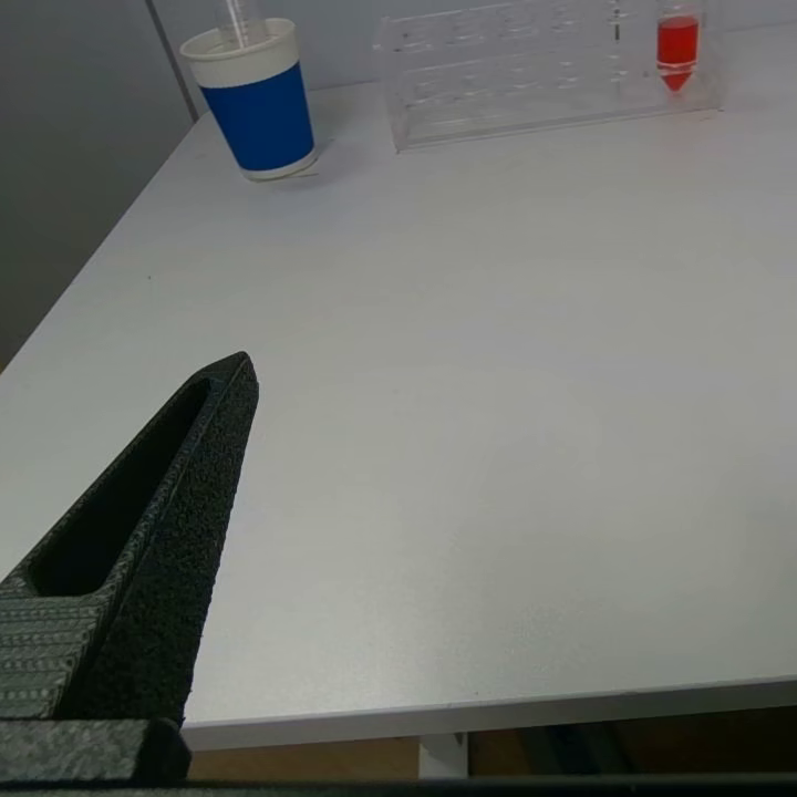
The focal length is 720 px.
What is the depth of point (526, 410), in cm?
30.9
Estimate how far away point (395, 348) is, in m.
0.36
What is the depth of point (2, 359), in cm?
102.1
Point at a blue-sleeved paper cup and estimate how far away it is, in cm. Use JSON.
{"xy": [247, 79], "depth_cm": 47.6}
